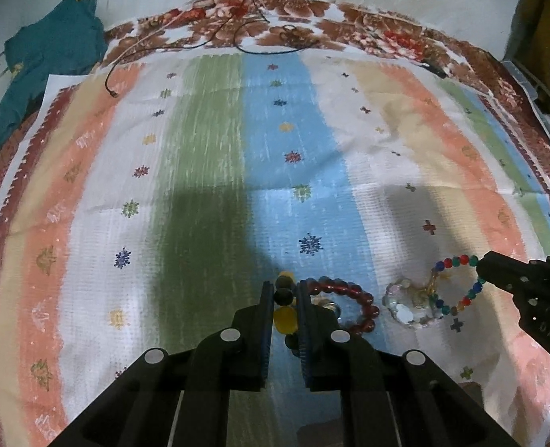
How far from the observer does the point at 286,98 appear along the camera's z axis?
347 mm

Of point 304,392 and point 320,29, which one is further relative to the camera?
point 320,29

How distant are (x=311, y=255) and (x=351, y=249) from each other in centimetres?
4.1

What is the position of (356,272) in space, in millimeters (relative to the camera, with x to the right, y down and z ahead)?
(77, 46, 219)

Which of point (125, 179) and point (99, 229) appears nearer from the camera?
point (99, 229)

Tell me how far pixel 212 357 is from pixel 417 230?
0.835 ft

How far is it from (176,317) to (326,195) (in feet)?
0.634

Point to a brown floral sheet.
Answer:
[320, 18]

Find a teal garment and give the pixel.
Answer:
(48, 54)

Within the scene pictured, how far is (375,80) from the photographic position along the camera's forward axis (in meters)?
0.412

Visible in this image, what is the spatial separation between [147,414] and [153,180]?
0.263 meters

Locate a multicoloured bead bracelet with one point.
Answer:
[458,286]

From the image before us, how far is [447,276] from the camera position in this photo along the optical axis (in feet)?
0.708

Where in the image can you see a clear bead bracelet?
(406, 304)

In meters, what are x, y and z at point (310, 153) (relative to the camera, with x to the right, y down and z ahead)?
(0.042, -0.085, 0.289)

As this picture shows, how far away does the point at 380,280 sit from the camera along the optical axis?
0.707 feet

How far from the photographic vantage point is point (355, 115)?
0.339m

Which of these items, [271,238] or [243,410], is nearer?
[243,410]

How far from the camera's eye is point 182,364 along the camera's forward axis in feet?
0.208

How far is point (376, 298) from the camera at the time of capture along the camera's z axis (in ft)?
0.681

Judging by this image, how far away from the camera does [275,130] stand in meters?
0.308
